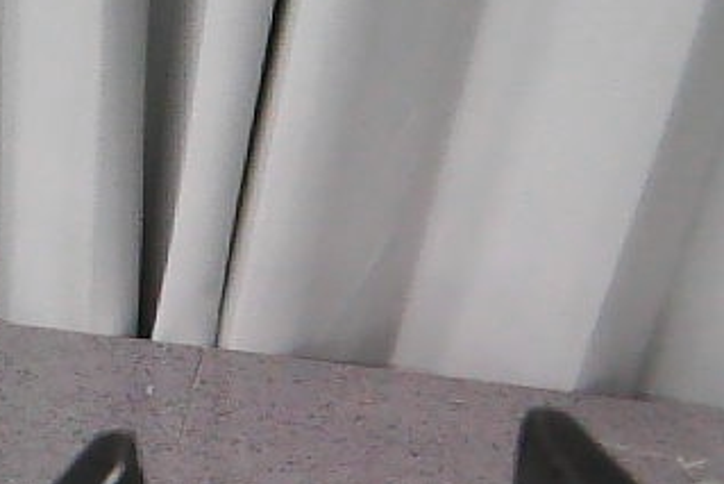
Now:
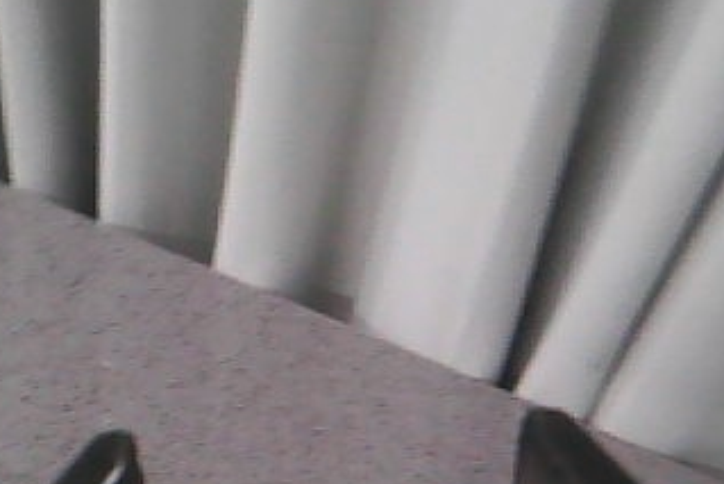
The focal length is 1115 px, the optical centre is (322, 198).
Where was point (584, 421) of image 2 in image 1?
[217, 343]
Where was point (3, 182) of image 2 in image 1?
out of view
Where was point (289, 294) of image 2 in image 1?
out of view
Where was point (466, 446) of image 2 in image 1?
[116, 384]
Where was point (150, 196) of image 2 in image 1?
out of view
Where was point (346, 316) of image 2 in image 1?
out of view
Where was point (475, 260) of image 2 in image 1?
[86, 217]
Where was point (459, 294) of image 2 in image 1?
[81, 254]
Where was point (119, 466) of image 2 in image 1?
on the gripper
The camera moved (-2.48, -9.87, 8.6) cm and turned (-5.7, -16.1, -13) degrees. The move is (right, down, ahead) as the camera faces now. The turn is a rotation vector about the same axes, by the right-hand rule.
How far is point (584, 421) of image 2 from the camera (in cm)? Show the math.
Match in image 1: (217, 343)
Lens distortion: small
Corrected for the turn = (217, 343) rotated by (5.7, 16.1, 13) degrees = (513, 241)
Disparity in y = 241 - 421 = -180 px
Pixels from centre = 241 - 198 = 43 px
Depth = (focal length * move down - pixels from centre * move ahead) / disparity = (1115 * (-9.87) - 43 * 8.6) / (-180) = (-11005.05 - 369.8) / (-180) = -11374.85 / (-180) = 63.2 cm
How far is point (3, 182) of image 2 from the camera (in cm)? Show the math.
Match in image 1: out of view, so can't triangulate
Depth ≈ 73.6 cm
